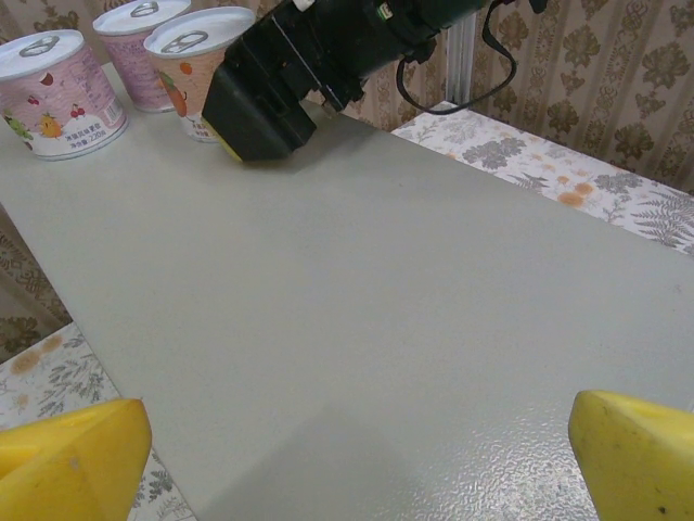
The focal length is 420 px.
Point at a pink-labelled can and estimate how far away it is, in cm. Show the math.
Position in the image: (59, 102)
Endpoints: (25, 37), (83, 153)
Size in the image = sqrt((83 - 25)**2 + (153 - 37)**2) = 130 px
Real size ~ 9.3 cm
Distance = focal length * real size / size in the image = 420 * 9.3 / 130 = 30.0 cm
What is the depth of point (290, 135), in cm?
24.8
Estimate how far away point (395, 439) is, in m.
0.14
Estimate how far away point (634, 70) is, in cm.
70.3
